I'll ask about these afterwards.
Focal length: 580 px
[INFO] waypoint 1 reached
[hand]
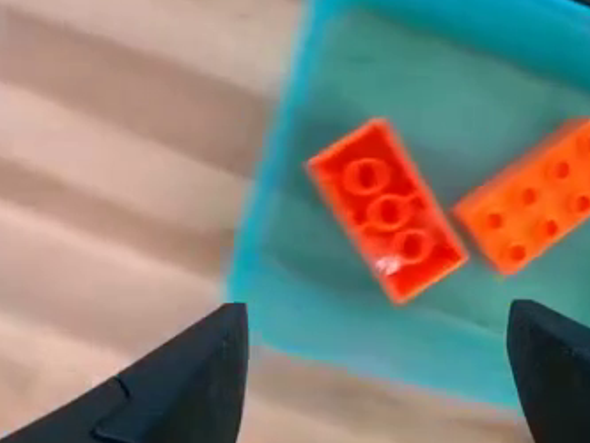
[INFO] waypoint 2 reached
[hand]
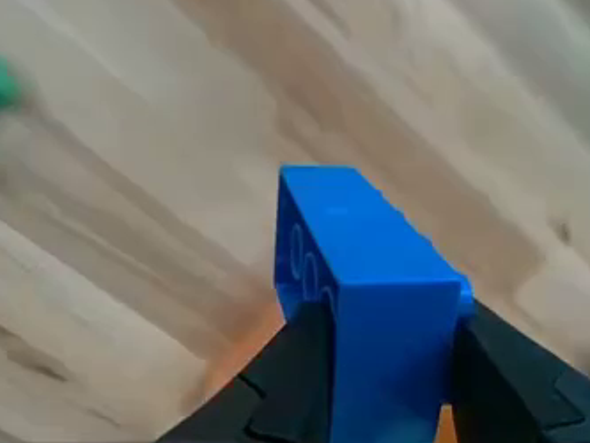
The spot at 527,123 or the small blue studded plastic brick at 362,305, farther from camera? spot at 527,123
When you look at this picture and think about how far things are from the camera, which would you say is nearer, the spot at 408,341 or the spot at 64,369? spot at 408,341
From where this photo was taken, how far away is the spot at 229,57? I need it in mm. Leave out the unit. 282
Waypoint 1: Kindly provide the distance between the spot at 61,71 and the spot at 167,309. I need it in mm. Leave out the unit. 103
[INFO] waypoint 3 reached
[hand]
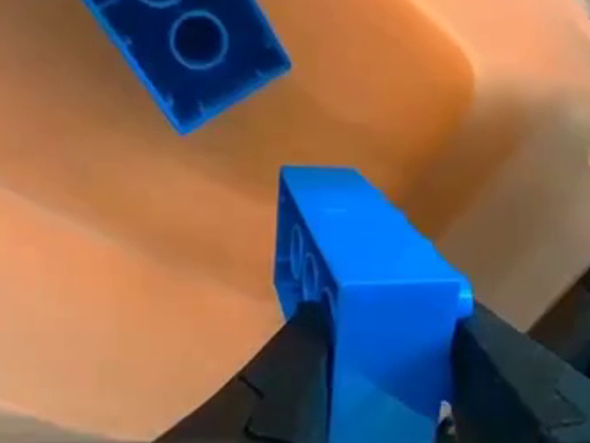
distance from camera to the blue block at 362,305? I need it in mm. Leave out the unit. 87
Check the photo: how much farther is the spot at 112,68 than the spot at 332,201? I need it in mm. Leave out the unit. 27
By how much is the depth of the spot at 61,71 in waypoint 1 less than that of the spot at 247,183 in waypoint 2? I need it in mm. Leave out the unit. 68
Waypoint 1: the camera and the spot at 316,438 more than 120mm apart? Yep
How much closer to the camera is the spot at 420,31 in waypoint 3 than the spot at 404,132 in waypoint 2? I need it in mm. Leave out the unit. 132
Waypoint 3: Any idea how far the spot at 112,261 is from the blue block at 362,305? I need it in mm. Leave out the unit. 121
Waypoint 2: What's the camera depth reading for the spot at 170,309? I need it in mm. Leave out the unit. 305
